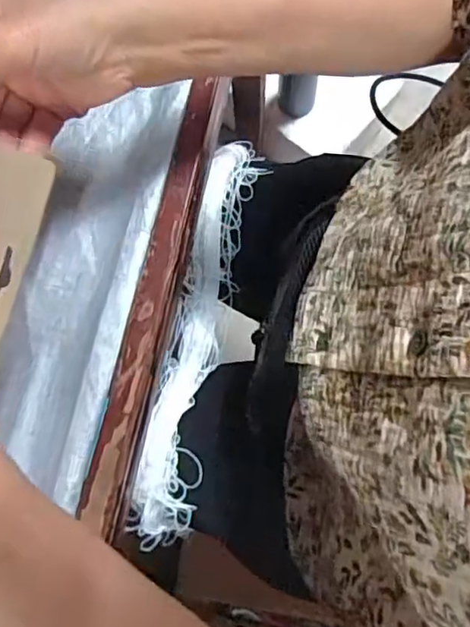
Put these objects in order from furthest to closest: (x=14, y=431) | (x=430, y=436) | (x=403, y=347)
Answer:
(x=14, y=431) > (x=403, y=347) > (x=430, y=436)

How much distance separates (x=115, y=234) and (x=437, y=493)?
0.839ft

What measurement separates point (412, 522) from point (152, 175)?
0.869ft

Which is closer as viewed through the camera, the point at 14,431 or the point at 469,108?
the point at 469,108

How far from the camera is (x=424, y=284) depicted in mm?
279

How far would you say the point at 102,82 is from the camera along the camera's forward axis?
0.290 meters

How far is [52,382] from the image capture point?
392mm

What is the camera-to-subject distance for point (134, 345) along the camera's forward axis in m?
0.384

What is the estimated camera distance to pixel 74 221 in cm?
40.4

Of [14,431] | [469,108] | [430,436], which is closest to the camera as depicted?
[430,436]

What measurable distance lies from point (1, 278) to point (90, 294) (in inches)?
5.22

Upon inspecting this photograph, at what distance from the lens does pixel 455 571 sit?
233 millimetres

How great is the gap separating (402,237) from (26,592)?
235 millimetres

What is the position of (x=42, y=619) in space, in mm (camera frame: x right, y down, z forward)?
(-78, 118, 259)

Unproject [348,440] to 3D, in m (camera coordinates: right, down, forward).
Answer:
(0.058, 0.061, 0.315)

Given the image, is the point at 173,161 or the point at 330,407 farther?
the point at 173,161

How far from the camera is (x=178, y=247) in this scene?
38.9cm

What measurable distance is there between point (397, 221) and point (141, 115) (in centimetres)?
21.0

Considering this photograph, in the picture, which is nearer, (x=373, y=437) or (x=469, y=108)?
(x=373, y=437)

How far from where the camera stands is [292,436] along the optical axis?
431mm

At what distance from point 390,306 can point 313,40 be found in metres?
0.163

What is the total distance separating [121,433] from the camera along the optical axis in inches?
14.78

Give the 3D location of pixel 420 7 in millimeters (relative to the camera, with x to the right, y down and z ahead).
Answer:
(116, -190, 327)
